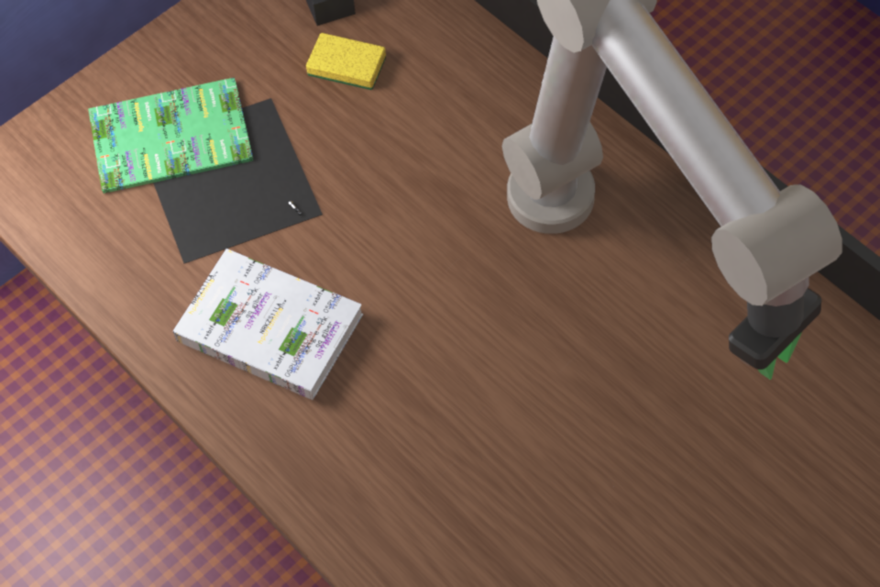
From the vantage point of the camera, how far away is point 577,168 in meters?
2.46

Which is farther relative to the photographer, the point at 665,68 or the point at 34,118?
the point at 34,118

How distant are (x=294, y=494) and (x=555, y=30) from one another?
761mm

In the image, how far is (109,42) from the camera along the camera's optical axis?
9.926 ft

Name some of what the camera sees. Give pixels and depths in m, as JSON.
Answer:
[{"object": "book", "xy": [169, 135], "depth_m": 2.670}]

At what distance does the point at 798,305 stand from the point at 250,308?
2.811 feet

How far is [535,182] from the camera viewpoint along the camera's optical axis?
244.6cm

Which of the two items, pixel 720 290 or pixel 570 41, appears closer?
pixel 570 41

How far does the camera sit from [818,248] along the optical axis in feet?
6.32

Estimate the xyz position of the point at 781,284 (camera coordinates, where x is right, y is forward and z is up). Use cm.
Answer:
(40.0, 192.4, 1.0)

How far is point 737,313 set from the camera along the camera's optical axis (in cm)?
247.4

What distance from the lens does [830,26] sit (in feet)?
11.55

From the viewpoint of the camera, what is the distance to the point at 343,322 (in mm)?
2457

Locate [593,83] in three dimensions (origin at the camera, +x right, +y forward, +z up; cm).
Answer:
(20.8, 222.0, 28.3)

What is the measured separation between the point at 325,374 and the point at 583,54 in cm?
64.0

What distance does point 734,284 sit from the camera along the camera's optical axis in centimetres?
198.4

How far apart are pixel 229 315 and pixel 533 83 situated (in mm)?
648

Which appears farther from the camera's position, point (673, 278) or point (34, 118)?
point (34, 118)
